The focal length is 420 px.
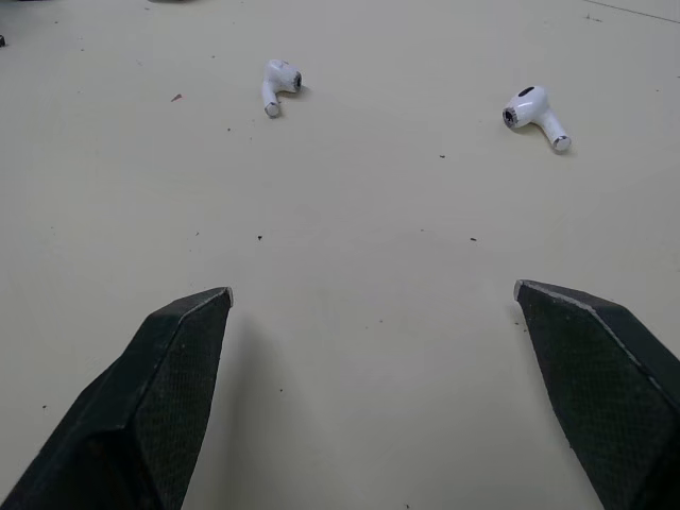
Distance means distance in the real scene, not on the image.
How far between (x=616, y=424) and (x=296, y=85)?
0.534ft

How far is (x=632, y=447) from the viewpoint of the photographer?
6.3cm

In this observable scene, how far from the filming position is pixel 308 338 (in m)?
0.109

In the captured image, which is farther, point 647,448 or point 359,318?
point 359,318

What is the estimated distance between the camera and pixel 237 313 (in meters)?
0.114

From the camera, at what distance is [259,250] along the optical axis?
0.415 ft

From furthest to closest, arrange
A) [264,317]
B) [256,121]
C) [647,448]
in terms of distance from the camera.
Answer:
[256,121] > [264,317] > [647,448]

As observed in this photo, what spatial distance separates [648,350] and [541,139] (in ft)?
0.355

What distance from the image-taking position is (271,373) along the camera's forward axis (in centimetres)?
10.3

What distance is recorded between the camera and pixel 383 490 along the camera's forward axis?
0.086m

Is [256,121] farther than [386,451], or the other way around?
[256,121]

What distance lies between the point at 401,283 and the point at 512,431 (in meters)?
0.046

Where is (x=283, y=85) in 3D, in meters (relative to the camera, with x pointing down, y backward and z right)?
(-0.073, -0.175, -0.025)

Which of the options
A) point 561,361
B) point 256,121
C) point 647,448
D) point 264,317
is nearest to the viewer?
point 647,448

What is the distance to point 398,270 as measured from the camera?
0.119 m

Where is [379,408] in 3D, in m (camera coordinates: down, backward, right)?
(0.036, -0.095, 0.009)

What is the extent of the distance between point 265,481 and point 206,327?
3.6cm

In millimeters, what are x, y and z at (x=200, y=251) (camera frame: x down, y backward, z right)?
(-1, -126, -43)

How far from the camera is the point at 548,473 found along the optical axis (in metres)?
0.083

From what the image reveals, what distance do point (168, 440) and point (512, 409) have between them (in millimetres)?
72

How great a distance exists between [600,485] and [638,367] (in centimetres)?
2.4

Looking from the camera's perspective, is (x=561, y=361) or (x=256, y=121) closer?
(x=561, y=361)

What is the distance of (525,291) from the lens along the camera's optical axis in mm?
100
